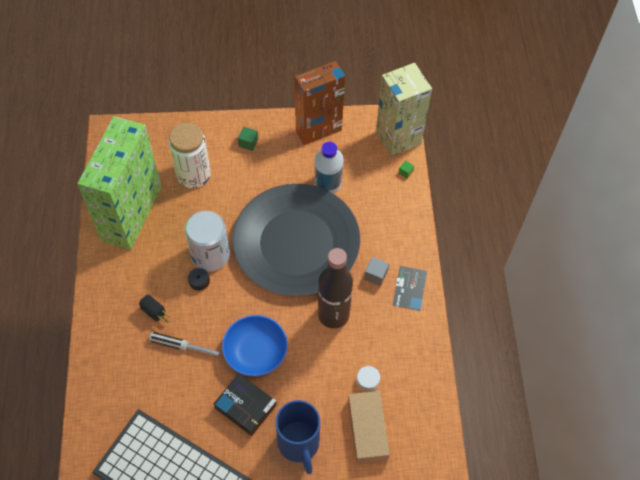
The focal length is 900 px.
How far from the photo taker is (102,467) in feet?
4.945

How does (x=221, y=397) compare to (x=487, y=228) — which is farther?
(x=487, y=228)

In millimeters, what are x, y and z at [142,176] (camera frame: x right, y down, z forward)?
(-332, -119, 1672)

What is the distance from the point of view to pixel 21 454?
237.2cm

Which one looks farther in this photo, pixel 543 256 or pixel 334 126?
pixel 543 256

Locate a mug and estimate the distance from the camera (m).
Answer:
(298,428), 1.557 m

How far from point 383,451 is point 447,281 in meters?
1.177

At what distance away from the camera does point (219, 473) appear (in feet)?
4.937

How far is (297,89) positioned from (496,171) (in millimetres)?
1252

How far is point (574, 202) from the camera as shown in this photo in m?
1.982

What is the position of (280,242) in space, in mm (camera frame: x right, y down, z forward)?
(-76, 5, 1733)

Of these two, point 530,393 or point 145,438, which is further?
point 530,393

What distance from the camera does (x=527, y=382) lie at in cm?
244.1

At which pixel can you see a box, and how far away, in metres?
(121,182), 1.579 metres

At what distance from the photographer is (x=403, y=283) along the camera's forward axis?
1.698m

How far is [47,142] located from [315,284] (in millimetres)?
1507

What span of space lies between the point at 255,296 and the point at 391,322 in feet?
0.850

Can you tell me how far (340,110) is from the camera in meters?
1.801

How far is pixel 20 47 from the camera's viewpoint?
3.037m
